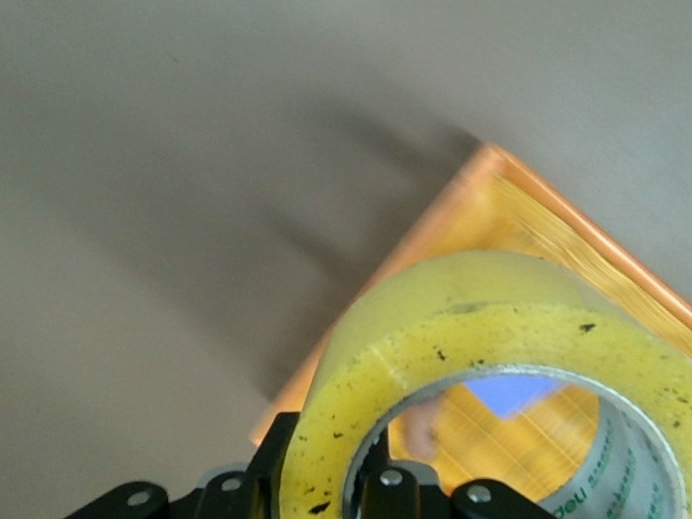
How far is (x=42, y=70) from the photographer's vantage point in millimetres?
458

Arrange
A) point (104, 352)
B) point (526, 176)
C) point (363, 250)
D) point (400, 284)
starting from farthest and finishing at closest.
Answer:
point (104, 352), point (363, 250), point (526, 176), point (400, 284)

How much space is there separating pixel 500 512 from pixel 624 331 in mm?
44

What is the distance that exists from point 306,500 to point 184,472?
442 millimetres

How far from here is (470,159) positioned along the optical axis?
368mm

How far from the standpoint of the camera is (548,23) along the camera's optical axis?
0.335 metres

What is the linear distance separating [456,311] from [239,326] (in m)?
0.371

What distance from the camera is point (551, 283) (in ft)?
0.397

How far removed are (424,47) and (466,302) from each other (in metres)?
0.300

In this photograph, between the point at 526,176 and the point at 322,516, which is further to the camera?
the point at 526,176

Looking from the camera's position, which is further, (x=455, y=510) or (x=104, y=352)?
(x=104, y=352)

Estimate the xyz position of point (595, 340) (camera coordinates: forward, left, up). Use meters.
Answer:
(0.105, -0.051, -0.017)

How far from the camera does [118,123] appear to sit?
17.66 inches

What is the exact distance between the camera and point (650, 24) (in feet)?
1.044

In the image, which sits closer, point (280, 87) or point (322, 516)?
point (322, 516)

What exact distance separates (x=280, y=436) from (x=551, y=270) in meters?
0.087

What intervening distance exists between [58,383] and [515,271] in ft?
1.765

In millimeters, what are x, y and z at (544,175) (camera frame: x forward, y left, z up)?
(355, -139, 59)

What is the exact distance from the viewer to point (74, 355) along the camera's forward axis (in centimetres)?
51.8

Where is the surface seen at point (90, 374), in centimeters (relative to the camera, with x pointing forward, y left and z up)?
(51.7, 25.3, -11.3)

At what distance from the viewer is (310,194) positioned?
0.411 metres

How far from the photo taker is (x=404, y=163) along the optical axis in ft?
1.255

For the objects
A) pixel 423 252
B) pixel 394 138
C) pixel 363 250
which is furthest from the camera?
pixel 363 250
